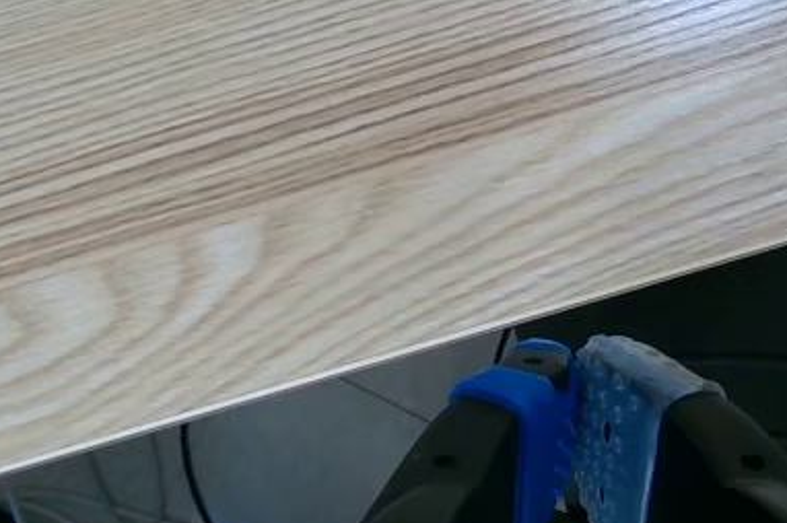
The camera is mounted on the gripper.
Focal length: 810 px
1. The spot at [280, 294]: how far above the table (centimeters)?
Roughly 0.0 centimeters.
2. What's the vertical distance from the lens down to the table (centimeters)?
Roughly 15.7 centimeters.
